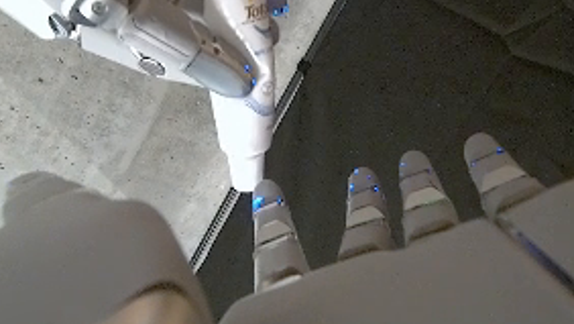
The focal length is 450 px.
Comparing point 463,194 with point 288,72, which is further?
point 288,72

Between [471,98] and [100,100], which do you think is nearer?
[471,98]

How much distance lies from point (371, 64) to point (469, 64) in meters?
0.19

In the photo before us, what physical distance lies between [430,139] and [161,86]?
53.8 centimetres

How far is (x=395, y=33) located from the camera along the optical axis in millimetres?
774

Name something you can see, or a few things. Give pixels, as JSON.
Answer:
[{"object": "toothpaste", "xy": [235, 1]}]

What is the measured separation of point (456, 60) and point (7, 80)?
75.7cm

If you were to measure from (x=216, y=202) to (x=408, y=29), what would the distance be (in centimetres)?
61.2

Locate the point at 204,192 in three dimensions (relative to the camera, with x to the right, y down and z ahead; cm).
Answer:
(-20.1, 6.6, 110.2)

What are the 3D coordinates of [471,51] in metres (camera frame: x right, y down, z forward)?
(0.266, -0.147, 0.651)

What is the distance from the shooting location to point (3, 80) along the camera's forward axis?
31.15 inches

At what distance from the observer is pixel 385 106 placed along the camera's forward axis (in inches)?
29.63

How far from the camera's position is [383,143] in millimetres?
736

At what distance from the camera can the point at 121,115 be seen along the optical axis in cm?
91.3

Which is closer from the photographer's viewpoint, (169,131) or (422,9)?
(422,9)

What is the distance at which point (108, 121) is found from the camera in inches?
35.84

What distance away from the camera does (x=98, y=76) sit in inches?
33.61

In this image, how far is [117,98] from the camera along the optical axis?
891 millimetres
